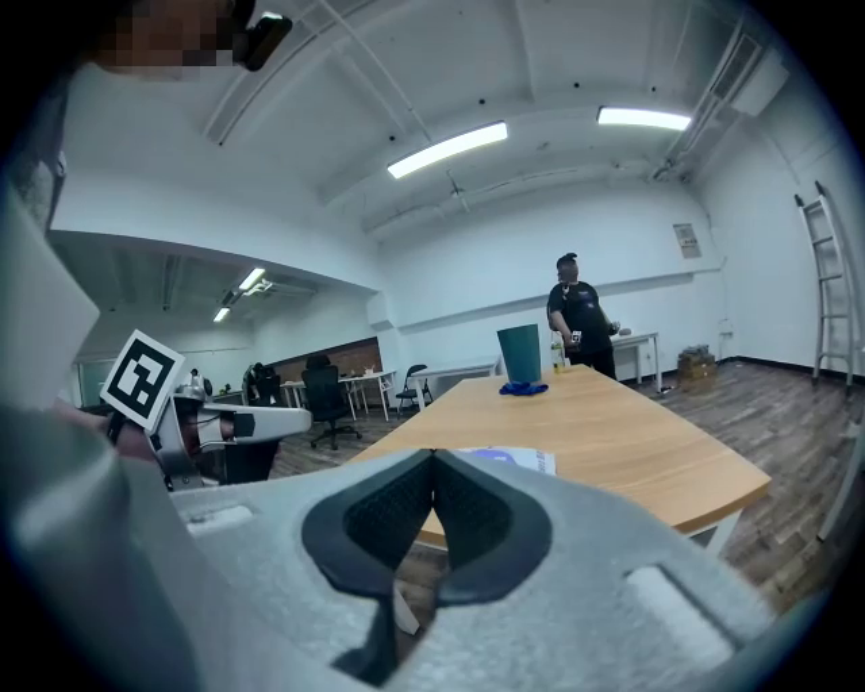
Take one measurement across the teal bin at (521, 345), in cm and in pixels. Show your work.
True size ≈ 17.2 cm
Opposite edges: (504, 358), (539, 352)
Size in pixels = √((539 − 504)² + (358 − 352)²) = 36 px
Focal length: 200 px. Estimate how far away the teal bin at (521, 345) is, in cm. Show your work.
Depth = focal length × true size ÷ size in pixels = 200 × 17.2 ÷ 36 = 95.6 cm
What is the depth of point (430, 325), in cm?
329.4
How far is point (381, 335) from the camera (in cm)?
336.9
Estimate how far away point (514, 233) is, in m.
2.628
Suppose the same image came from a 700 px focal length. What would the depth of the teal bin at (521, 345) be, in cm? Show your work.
Depth = focal length × true size ÷ size in pixels = 700 × 17.2 ÷ 36 = 334.4 cm
